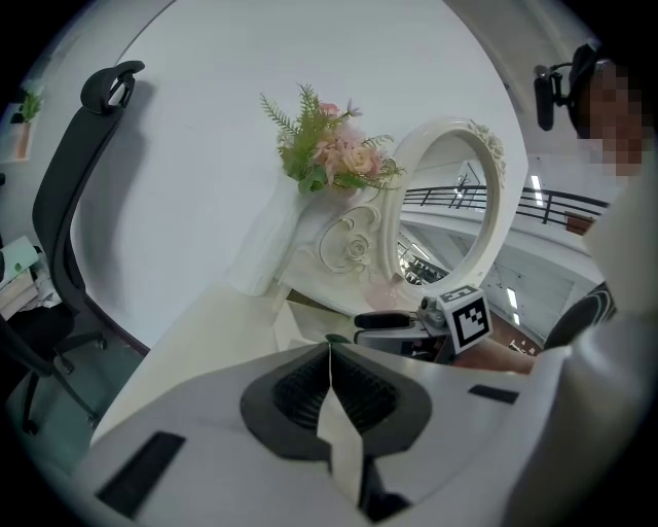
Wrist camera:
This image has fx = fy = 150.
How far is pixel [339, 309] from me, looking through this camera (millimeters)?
274
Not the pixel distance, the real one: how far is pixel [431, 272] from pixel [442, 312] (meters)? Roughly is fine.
4.51
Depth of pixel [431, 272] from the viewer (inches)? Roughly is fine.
151
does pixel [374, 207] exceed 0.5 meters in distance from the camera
No.
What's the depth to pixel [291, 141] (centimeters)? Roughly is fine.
19
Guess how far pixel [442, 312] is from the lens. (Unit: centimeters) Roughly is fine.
18
